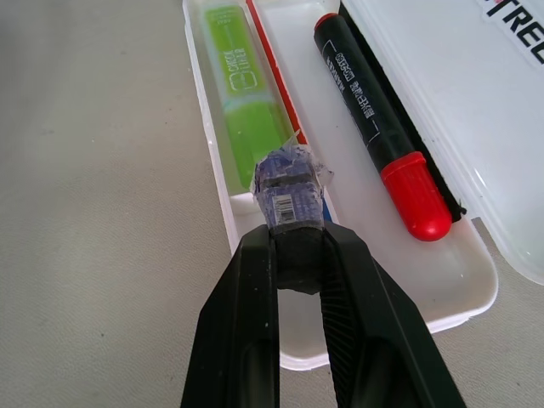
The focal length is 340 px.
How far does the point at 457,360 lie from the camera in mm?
119

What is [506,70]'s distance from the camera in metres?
0.117

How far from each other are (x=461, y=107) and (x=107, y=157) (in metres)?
0.154

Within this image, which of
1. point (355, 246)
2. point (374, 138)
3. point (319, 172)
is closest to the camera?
point (355, 246)

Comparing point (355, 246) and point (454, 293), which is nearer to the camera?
point (355, 246)

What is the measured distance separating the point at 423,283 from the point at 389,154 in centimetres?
5.3

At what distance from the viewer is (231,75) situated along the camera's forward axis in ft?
0.523

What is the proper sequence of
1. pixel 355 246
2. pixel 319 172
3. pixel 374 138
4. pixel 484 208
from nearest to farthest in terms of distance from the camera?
pixel 355 246 → pixel 319 172 → pixel 484 208 → pixel 374 138

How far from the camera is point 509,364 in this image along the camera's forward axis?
118 millimetres

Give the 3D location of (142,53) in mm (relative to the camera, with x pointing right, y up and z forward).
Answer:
(-70, 84, 186)

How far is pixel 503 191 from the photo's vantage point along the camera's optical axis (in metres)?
0.118

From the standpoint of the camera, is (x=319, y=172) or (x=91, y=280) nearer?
(x=319, y=172)

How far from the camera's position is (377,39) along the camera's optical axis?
160 mm

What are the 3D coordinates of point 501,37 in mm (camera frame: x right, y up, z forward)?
(83, 59, 118)

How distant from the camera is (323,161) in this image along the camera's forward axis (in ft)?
0.503

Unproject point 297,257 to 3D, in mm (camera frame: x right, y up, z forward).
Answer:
(7, -14, 87)

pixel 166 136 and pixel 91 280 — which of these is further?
pixel 166 136

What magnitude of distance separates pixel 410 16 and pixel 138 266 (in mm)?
160

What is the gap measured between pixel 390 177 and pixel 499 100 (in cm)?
4.6

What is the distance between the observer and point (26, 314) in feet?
0.418

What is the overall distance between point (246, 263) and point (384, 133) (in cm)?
9.6

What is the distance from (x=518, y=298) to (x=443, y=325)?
3.6cm

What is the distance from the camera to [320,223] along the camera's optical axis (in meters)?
0.089
